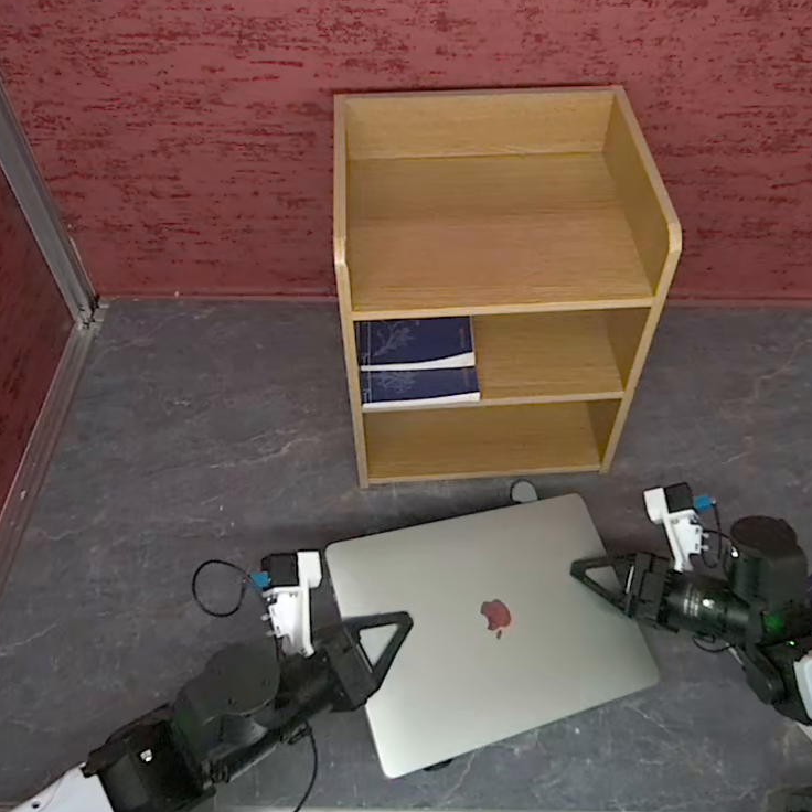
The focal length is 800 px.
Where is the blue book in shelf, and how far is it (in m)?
(402, 362), 0.903 m
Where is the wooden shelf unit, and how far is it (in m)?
(504, 256), 0.828 m
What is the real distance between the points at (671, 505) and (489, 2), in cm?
59.1
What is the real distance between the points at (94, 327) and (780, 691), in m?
1.04
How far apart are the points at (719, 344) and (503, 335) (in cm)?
42.9
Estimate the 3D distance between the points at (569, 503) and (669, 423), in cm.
28.0
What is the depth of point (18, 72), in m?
0.98
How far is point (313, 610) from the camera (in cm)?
70.4
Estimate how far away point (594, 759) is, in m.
0.82
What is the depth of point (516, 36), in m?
0.94
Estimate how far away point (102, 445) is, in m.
1.06
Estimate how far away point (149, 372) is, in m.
1.15
